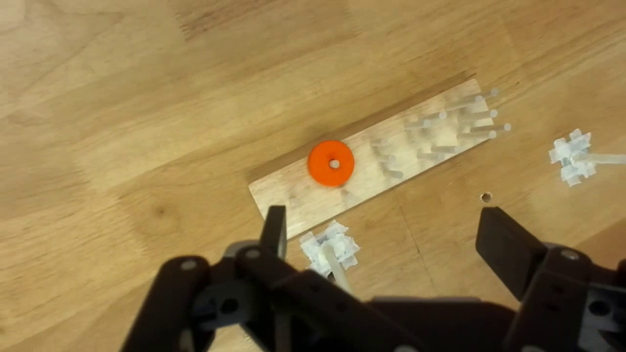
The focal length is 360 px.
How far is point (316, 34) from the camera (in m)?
0.295
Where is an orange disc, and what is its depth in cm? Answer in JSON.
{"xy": [321, 170], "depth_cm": 28.6}
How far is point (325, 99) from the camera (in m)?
0.300
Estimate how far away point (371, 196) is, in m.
0.301
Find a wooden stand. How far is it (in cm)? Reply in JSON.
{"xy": [313, 210], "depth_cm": 29.1}
